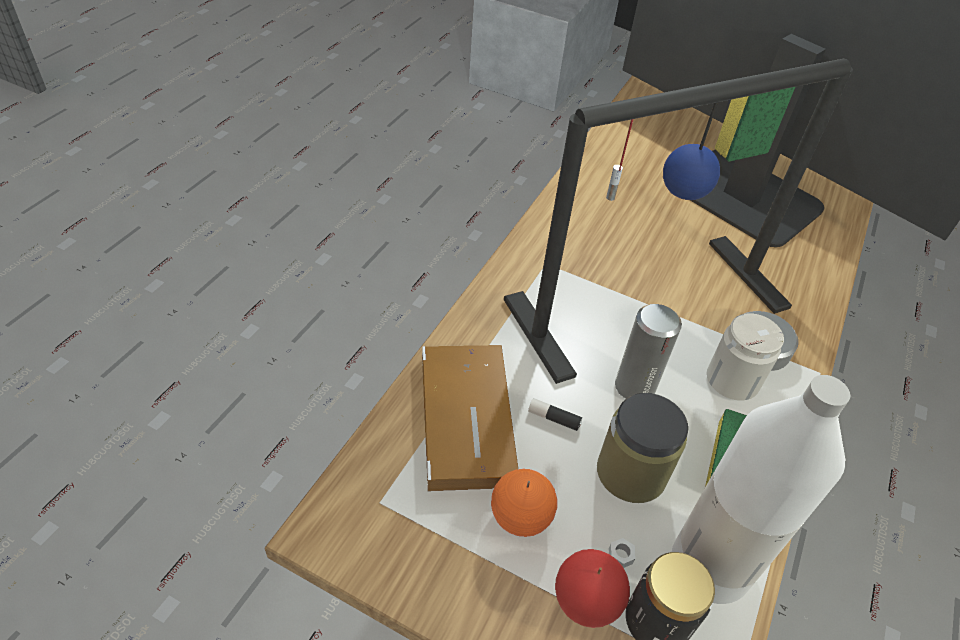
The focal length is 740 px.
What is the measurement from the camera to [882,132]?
1.04m

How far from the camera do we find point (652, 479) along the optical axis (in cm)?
80.7

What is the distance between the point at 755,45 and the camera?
3.659ft

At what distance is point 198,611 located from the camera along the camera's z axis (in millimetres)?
1594

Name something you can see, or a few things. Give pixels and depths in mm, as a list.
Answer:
- monitor [871,122]: 1046 mm
- can [648,350]: 872 mm

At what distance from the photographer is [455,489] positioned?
84.5 centimetres

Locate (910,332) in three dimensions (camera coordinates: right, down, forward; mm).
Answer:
(1336, 39, 2311)

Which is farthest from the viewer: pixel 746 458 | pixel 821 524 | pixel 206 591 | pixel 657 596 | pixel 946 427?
pixel 946 427

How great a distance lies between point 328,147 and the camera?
275.8 centimetres

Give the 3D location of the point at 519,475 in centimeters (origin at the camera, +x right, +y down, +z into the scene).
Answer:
(4.2, 16.6, 79.3)

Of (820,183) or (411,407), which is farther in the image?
(820,183)

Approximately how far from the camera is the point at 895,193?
107.0 centimetres

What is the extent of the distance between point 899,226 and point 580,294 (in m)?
2.12

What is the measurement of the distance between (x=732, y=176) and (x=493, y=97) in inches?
78.78

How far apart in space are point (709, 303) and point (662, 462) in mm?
373

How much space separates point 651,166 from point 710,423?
21.41 inches

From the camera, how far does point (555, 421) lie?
0.91m

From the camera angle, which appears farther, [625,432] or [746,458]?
[625,432]
